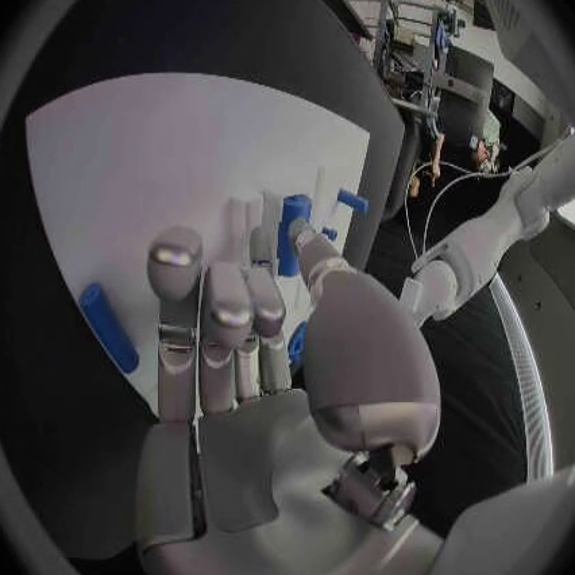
The spot at (270,155) sits deeper in the scene than the spot at (128,347), by 47 mm.
The 3D distance between the spot at (357,162) and the spot at (151,361) comes to 334 mm.
Given the spot at (357,162) and the spot at (274,216), the farther one from the lens is the spot at (357,162).
